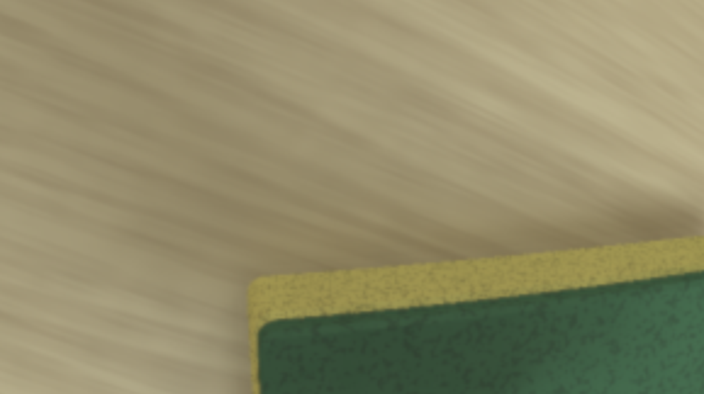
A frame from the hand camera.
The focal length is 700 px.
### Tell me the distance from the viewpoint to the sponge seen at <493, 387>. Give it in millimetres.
Roughly 126 millimeters from the viewpoint.

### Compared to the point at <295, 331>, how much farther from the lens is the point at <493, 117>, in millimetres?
I'd say 25 millimeters.

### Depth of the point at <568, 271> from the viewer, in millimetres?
Roughly 138 millimeters.

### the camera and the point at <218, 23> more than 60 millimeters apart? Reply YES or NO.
YES

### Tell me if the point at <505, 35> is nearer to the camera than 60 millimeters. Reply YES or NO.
NO

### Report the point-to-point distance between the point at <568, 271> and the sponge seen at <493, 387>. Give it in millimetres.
Best guess: 30 millimeters.

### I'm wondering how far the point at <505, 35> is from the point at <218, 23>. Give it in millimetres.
Around 56 millimeters, point to point.

